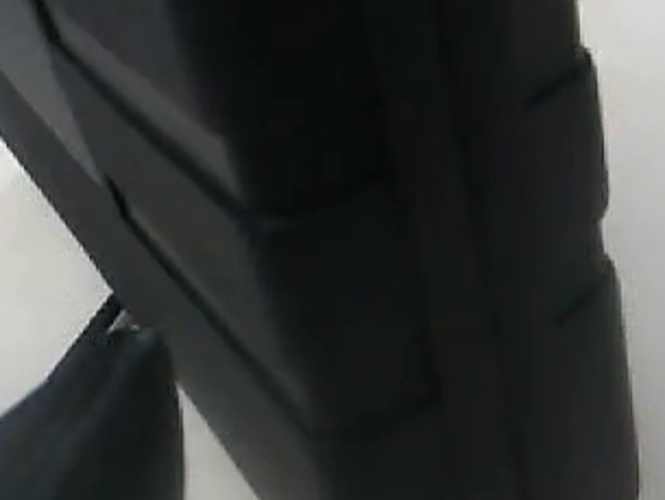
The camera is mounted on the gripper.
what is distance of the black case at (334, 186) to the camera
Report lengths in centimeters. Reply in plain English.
I'd say 12.7 centimeters.

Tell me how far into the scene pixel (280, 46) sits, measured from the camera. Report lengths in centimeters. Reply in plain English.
I'd say 11.6 centimeters.

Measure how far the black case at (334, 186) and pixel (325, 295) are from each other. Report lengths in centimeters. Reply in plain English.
Estimated: 1.5 centimeters.

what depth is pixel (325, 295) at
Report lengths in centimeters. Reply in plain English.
It's about 13.5 centimeters away.

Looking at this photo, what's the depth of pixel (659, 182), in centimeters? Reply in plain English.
The depth is 26.1 centimeters.

